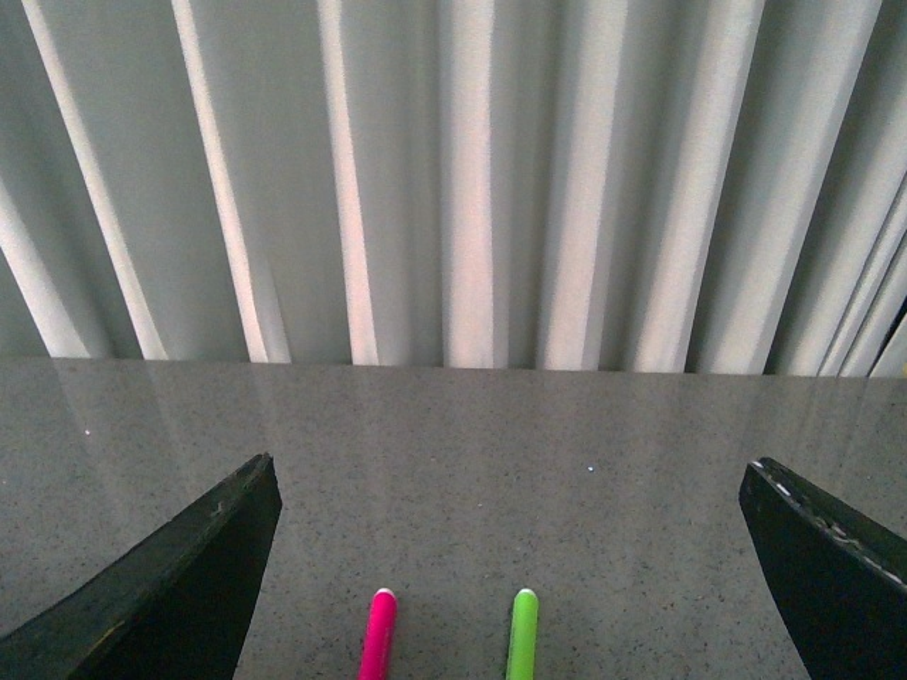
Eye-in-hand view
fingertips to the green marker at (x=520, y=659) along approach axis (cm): 12.6
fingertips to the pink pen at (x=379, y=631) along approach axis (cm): 14.3
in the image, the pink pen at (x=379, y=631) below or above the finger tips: below
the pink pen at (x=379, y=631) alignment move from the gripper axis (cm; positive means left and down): (5.6, 26.7)
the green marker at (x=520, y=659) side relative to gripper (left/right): right
